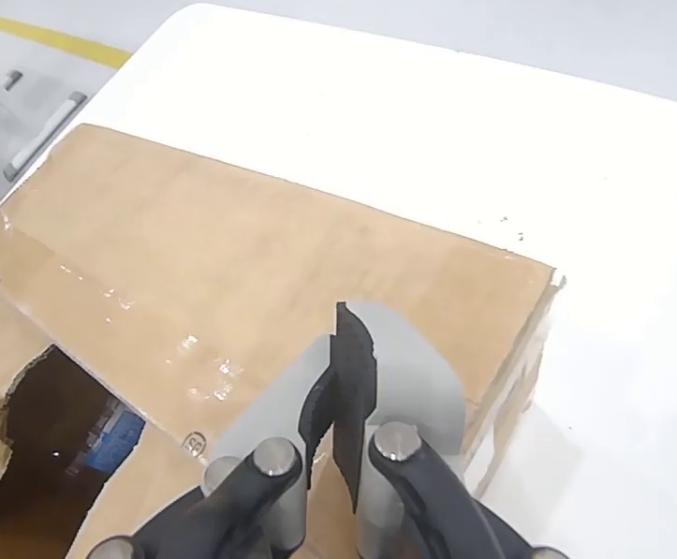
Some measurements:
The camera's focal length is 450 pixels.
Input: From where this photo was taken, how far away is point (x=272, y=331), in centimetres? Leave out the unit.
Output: 17.2
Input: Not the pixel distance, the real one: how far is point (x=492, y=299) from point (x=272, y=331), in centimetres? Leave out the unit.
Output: 8.1
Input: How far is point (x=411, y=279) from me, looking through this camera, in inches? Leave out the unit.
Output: 6.4
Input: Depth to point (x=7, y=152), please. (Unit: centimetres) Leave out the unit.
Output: 200.2
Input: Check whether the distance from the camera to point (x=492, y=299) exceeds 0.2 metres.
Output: No.
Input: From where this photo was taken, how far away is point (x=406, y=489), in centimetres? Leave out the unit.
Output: 7.5
